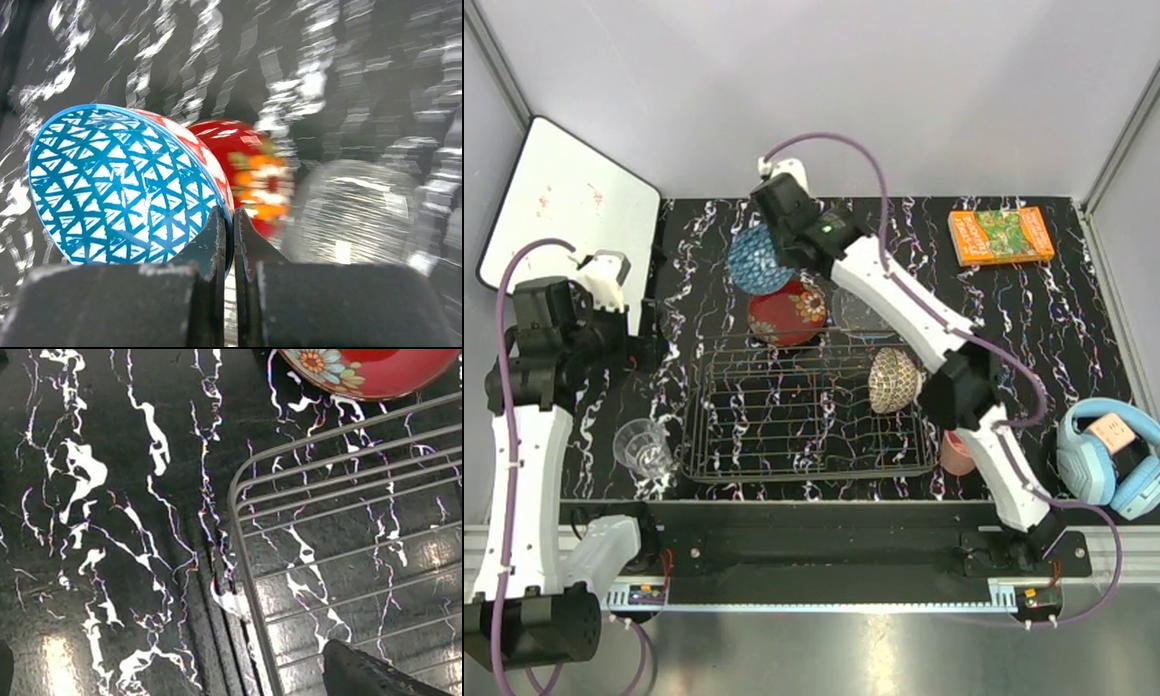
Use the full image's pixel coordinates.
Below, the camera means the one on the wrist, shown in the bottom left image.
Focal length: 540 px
(1) Please identify which of pixel x=151, y=691 and pixel x=406, y=415 is nearest the camera.
1: pixel x=406, y=415
2: pixel x=151, y=691
Solution: 2
(2) How far is the dish rack at x=381, y=520 from me, looking through this camera?
1: 40.2 cm
2: 84.8 cm
Solution: 1
(3) depth of pixel x=299, y=492
1: 64.1 cm
2: 104.2 cm
3: 39.4 cm
4: 24.3 cm
Solution: 3
(4) Where along the depth axis is pixel x=185, y=352, counting from the camera?
1: 23.6 cm
2: 66.1 cm
3: 39.5 cm
Solution: 3
(5) How far into the scene is pixel x=433, y=663, counting from the camera?
1: 11.8 cm
2: 39.3 cm
3: 21.5 cm
4: 72.0 cm
Solution: 2
(6) Work out how far pixel x=402, y=460 is from the camera's viewpoint.
1: 41.1 cm
2: 24.4 cm
Solution: 1
(7) Please report the distance between the lens and pixel x=113, y=378.
1: 38.3 cm
2: 73.1 cm
Solution: 1
